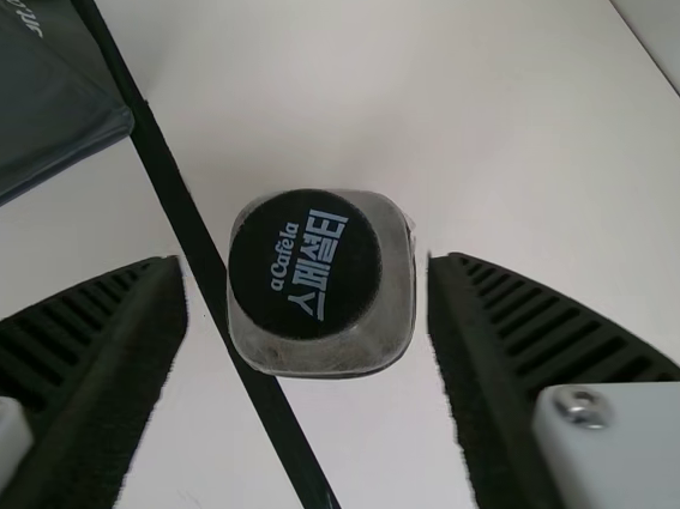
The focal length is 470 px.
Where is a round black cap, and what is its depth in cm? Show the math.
Pixel: (306, 259)
Opposite edges: (229, 264), (380, 264)
Apparent size = 380 - 229 = 151 px
Real size ≈ 3.8 cm
Depth = focal length × real size / apparent size = 470 × 3.8 / 151 = 11.8 cm
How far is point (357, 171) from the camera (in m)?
0.291
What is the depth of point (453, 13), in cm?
30.8
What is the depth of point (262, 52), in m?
0.309
